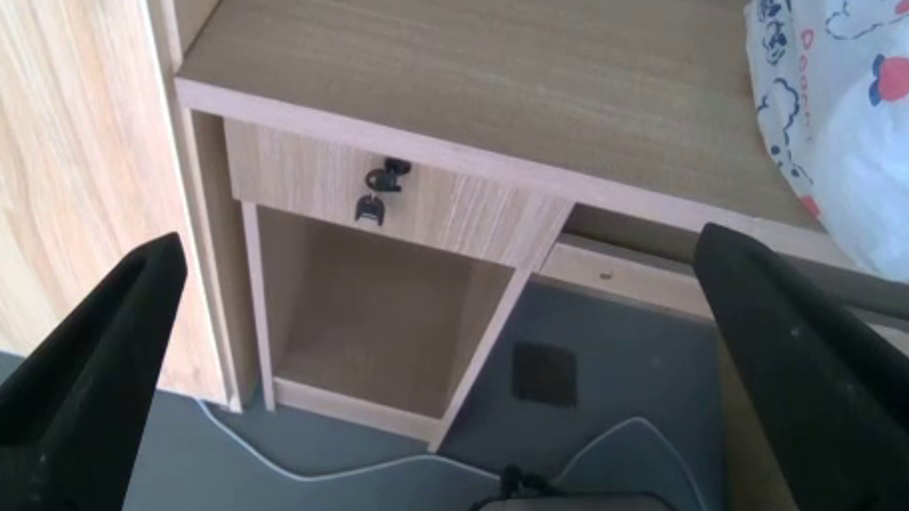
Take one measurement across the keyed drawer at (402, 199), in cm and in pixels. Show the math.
Actual size ≈ 28.8 cm
Edge pixels: (230, 158), (556, 236)
Apparent size = √((556 - 230)² + (236 - 158)²) = 335 px
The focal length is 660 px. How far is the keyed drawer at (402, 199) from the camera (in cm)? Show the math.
Distance = focal length × actual size / apparent size = 660 × 28.8 / 335 = 56.7 cm
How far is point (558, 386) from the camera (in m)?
1.178
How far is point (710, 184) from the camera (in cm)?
48.7
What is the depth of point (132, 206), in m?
0.634
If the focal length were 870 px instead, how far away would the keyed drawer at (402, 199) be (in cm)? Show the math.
Distance = focal length × actual size / apparent size = 870 × 28.8 / 335 = 74.8 cm
